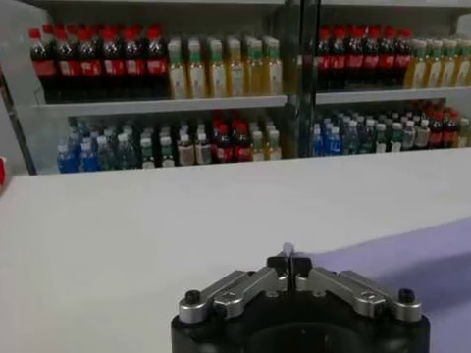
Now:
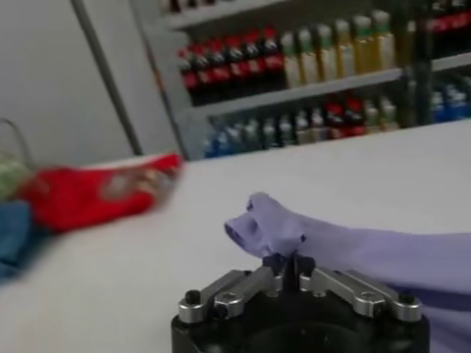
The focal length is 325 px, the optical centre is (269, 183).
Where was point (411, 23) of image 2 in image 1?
[299, 55]
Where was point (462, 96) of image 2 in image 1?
[337, 130]
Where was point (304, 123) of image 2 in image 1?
[187, 138]
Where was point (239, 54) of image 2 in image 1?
[115, 50]
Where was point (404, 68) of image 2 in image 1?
[290, 96]
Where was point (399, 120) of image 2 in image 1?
[282, 146]
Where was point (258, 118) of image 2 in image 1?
[133, 126]
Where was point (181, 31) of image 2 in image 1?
[38, 8]
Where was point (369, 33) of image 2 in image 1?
[259, 57]
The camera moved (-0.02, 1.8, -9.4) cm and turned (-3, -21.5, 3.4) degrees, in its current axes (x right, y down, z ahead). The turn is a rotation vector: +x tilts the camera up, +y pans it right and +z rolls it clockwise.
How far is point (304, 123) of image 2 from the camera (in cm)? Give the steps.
Match in image 1: (187, 138)
Lens distortion: small
Without the rotation = (187, 138) rotated by (3, 21.5, -3.4) degrees = (308, 123)
Parallax in x = 308 − 304 = 4 px, too small to triangulate
Depth ≈ 137.8 cm
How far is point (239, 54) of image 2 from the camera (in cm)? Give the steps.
Match in image 1: (115, 50)
Lens distortion: small
Without the rotation = (115, 50) rotated by (3, 21.5, -3.4) degrees = (238, 49)
Parallax in y = 49 − 54 = -5 px, too small to triangulate
Depth ≈ 127.6 cm
